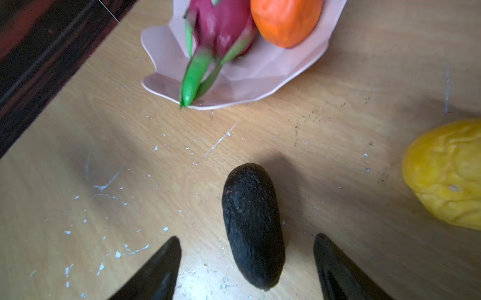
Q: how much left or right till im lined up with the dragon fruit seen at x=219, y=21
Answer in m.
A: left by 0.026 metres
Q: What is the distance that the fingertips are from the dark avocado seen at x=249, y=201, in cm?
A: roughly 4.2 centimetres
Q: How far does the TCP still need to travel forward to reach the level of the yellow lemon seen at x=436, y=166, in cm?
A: roughly 3.2 centimetres
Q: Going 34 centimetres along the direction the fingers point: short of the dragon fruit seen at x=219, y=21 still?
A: no
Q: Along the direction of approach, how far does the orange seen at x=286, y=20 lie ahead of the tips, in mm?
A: roughly 129 millimetres
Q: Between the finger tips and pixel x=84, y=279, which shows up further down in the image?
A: pixel x=84, y=279
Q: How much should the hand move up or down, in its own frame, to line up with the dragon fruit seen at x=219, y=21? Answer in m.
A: up by 0.121 metres
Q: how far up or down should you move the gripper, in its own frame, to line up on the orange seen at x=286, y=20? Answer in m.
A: up by 0.118 metres
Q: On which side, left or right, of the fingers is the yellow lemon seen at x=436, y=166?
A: right
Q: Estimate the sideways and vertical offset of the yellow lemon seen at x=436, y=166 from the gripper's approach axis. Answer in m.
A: right by 0.126 metres, up by 0.029 metres
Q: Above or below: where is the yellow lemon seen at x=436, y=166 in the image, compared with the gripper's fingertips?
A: above
